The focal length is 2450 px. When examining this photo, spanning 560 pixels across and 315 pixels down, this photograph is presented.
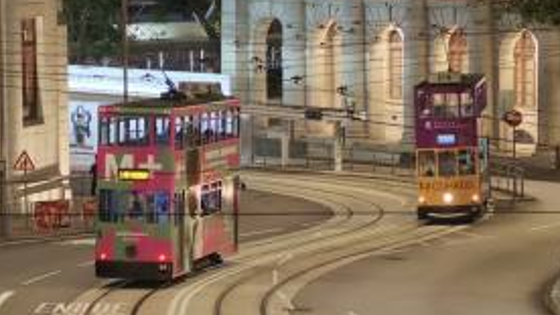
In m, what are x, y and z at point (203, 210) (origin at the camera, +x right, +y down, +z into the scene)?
(-2.05, 1.42, 65.86)

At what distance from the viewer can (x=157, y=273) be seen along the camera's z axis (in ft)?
210

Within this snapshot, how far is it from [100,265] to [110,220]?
1.29m

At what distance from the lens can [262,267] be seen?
2758 inches

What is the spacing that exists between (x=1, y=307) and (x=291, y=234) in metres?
20.4

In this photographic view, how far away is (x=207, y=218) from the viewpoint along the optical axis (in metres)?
67.1

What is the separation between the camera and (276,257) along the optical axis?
72.7 meters

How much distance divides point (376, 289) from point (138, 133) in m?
8.11

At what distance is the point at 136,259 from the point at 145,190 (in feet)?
6.58

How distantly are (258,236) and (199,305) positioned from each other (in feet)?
57.4

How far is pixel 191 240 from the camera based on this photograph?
6569 cm

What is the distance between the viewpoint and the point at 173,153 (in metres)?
62.3

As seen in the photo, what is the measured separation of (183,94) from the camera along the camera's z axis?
213 feet

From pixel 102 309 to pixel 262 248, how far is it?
15.1 meters

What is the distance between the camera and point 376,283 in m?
66.9

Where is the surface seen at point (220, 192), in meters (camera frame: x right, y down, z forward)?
(-1.64, 0.94, 66.98)

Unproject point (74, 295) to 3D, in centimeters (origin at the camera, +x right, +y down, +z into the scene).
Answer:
(-529, 354, 6296)

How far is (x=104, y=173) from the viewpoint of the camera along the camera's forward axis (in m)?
63.0
